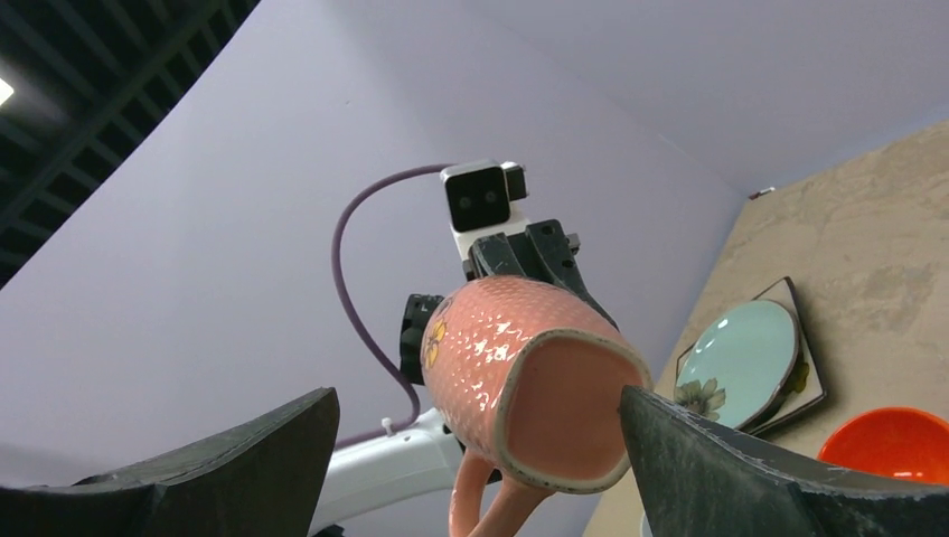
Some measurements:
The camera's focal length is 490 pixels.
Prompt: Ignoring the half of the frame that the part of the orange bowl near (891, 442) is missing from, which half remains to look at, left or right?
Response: right

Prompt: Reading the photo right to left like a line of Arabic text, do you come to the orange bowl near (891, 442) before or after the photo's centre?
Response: before

